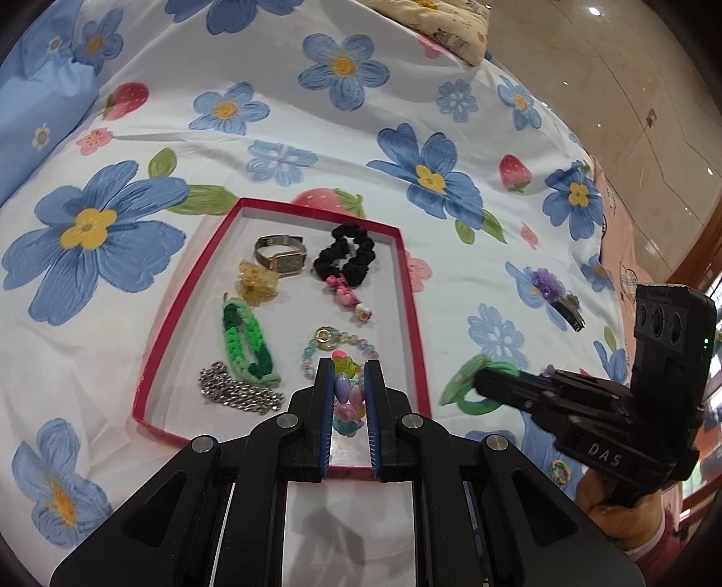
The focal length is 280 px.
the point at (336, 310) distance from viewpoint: 0.276 m
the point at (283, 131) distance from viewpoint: 0.429 m
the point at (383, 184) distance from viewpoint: 0.454 m
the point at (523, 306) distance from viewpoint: 0.385 m
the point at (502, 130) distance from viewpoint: 0.532 m
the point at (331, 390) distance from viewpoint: 0.099 m
